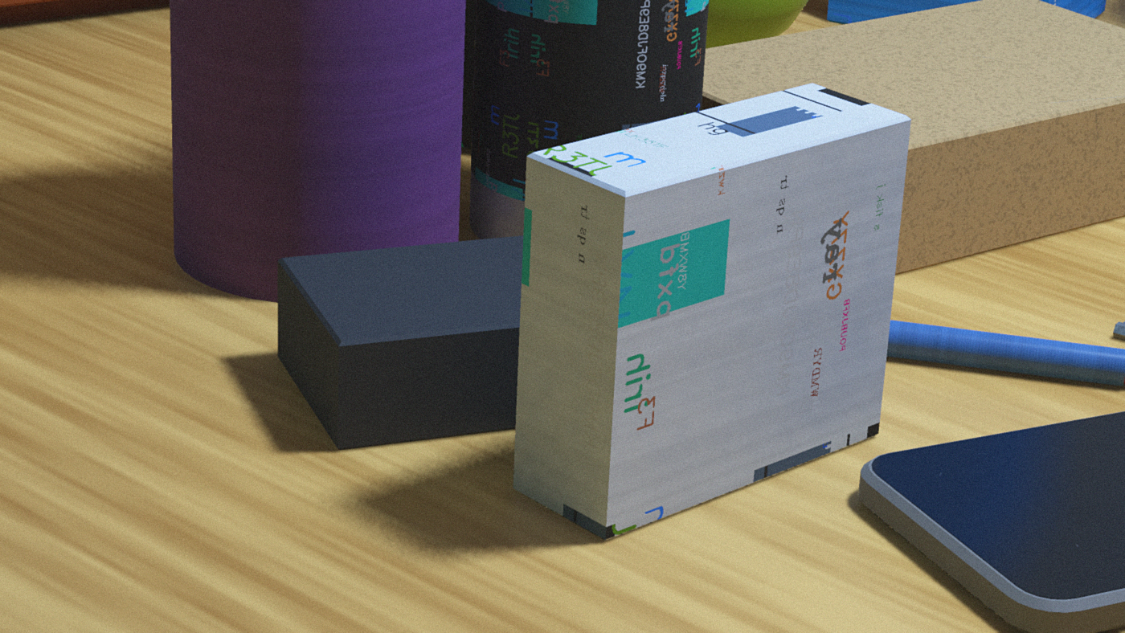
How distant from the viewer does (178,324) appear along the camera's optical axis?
22.62 inches

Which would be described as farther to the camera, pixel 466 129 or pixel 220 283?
pixel 466 129

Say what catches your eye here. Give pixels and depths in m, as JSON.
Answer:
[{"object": "box", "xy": [705, 303], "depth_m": 0.482}]

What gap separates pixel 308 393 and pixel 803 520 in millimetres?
112

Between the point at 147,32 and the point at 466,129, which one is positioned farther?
the point at 147,32

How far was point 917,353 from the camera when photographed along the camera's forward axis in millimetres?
570

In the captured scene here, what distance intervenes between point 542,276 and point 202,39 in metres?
0.135

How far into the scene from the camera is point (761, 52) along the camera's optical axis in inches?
26.67

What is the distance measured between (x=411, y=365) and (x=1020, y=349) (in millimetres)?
144

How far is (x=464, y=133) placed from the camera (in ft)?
2.263

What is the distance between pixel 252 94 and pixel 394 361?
0.091m

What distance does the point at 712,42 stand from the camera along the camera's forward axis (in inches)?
29.83

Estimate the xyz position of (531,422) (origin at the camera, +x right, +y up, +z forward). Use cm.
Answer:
(-0.6, -2.1, 49.3)

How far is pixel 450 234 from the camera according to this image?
608 millimetres

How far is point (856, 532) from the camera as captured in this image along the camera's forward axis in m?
0.494

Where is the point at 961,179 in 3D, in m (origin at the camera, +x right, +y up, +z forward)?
(0.100, 0.034, 0.625)

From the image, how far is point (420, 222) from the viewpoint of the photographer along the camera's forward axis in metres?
0.593

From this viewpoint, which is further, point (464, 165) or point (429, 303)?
point (464, 165)
